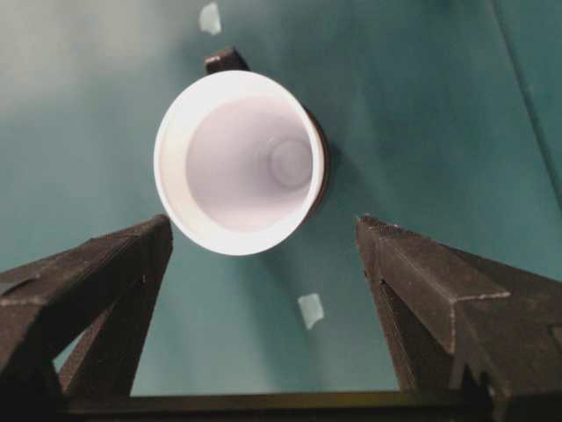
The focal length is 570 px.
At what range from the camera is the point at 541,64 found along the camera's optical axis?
0.314m

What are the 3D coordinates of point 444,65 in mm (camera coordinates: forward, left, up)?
(321, -94, 87)

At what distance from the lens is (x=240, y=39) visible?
337 mm

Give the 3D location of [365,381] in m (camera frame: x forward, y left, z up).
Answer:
(0.333, -0.051, -0.095)

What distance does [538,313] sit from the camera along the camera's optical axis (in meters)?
0.085

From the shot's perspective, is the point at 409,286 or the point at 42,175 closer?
the point at 409,286

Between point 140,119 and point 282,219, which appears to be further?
point 140,119

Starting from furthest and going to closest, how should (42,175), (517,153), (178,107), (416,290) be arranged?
(42,175) > (517,153) > (178,107) > (416,290)

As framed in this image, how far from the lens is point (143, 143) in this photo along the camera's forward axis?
0.348 m

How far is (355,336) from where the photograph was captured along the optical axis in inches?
13.11

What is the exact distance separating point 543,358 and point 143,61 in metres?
0.316

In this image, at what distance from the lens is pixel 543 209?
1.038 feet

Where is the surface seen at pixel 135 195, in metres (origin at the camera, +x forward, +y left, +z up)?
(0.349, 0.087, 0.014)

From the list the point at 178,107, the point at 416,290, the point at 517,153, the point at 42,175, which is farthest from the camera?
the point at 42,175

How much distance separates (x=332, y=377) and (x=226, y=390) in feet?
0.213

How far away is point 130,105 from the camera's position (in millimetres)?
348

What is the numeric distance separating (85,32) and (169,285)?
0.535 ft

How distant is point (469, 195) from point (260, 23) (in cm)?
15.7

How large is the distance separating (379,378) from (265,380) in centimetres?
6.7

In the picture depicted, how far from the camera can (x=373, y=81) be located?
0.327 metres

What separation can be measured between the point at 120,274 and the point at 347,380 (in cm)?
24.3

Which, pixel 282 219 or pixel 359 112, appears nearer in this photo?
pixel 282 219

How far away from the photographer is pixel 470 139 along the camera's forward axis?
1.052 feet
